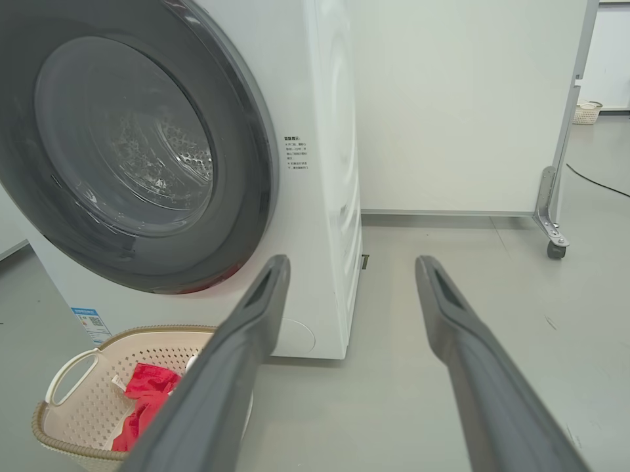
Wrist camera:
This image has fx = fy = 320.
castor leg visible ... Yes.
